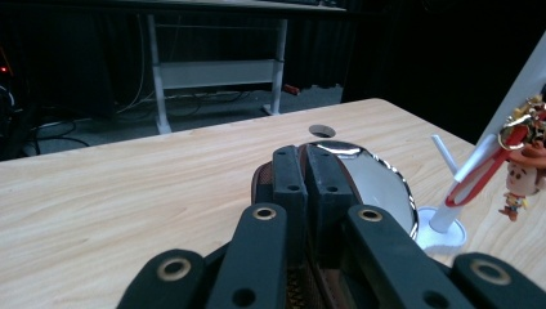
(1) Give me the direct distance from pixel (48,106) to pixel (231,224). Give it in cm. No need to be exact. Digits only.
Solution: 180
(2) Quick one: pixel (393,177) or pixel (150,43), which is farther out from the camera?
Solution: pixel (150,43)
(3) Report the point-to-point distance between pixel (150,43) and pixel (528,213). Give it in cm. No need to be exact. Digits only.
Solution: 156
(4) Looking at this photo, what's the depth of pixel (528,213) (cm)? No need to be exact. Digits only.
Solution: 38
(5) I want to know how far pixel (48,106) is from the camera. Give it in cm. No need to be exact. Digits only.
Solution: 158
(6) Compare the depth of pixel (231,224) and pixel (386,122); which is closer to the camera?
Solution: pixel (231,224)
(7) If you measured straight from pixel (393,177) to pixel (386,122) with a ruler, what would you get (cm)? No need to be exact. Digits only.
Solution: 36
